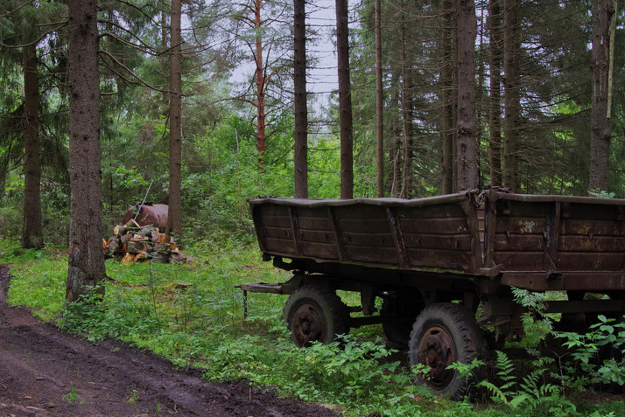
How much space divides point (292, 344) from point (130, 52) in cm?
1429

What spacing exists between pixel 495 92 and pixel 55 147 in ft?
47.5

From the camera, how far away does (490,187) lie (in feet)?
18.9

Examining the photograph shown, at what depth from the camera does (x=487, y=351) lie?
6.22 metres

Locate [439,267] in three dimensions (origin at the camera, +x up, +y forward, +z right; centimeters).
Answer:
(-62, 621, 129)

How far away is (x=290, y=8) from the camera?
22838 millimetres

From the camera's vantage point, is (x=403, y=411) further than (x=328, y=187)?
No

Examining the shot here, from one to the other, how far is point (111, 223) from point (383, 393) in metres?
18.7

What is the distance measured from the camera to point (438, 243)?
618cm

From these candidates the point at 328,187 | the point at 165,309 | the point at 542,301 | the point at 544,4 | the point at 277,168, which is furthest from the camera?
the point at 328,187

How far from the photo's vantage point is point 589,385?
6.88 m

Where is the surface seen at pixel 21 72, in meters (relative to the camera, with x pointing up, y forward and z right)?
(4.39, 18.91, -9.43)

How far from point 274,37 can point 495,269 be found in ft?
62.5

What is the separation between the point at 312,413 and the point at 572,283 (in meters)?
2.84

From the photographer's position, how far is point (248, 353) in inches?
294

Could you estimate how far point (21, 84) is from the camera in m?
22.1

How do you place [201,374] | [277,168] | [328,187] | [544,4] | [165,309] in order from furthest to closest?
[328,187]
[277,168]
[544,4]
[165,309]
[201,374]

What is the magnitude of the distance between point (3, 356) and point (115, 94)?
12.5 metres

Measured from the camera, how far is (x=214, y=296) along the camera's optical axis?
34.7 feet

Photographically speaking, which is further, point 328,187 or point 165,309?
point 328,187

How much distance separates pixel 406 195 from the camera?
25.6 m

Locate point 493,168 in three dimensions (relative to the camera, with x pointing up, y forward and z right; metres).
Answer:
(1.20, 19.09, 5.52)

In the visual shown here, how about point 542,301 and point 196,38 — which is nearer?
point 542,301
